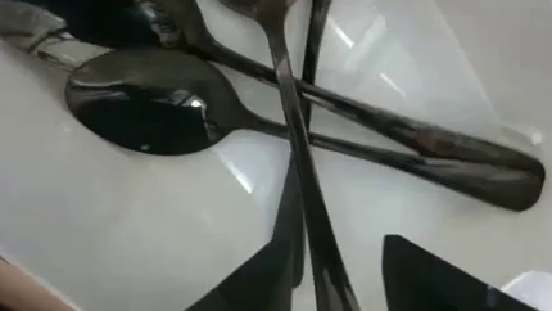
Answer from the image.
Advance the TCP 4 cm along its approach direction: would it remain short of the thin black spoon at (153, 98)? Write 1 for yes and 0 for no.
1
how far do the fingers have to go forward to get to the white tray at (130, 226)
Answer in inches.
Roughly 1.5 in.
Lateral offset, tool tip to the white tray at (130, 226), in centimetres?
Estimate: 7.1 cm to the left.
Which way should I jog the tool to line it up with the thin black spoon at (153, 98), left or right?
Looks like left.
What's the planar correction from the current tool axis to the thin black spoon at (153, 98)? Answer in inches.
Move 2.4 in to the left and 1.2 in up.
